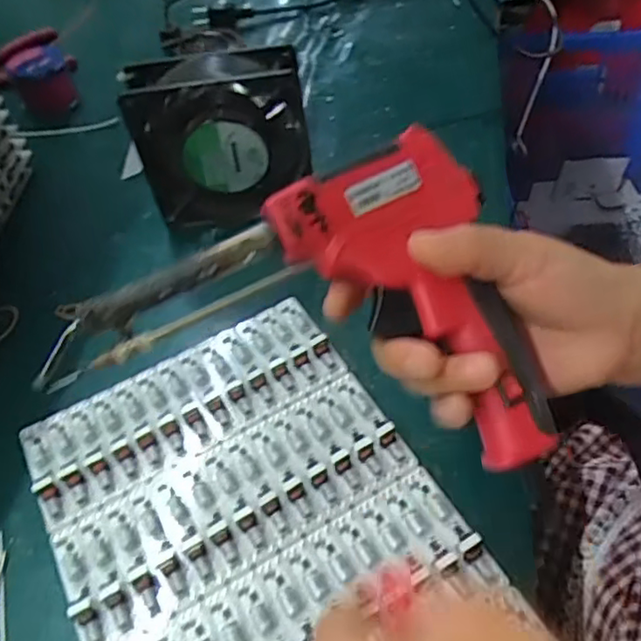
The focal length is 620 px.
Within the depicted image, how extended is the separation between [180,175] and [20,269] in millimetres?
161

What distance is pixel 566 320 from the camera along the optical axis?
0.274 meters

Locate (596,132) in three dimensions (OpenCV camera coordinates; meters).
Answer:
(0.570, -0.389, 1.288)

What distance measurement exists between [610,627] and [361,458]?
0.520ft

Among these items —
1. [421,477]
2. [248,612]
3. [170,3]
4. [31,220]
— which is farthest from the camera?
[170,3]

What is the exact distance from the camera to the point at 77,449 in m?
0.372

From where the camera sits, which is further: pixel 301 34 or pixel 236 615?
pixel 301 34

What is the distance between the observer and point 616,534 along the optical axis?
396 mm

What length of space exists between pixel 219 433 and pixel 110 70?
22.92 inches

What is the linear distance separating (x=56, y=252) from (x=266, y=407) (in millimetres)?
259

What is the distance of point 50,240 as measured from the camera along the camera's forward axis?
52.7 centimetres

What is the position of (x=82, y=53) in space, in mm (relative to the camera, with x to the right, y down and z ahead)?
(-290, -325, 760)

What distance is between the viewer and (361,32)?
2.172 feet

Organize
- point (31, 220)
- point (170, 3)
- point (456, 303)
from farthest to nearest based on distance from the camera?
1. point (170, 3)
2. point (31, 220)
3. point (456, 303)

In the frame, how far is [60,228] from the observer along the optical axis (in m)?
0.533

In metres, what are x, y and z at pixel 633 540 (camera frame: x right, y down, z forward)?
(0.186, 0.131, 0.370)

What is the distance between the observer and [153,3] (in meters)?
0.647

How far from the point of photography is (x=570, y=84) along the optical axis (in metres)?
1.177

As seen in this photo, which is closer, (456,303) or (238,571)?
(456,303)

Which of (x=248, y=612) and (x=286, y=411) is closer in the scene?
(x=248, y=612)

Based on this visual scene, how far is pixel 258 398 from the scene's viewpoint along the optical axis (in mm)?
383

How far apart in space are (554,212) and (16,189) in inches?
50.00

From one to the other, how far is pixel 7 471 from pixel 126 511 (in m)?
0.087
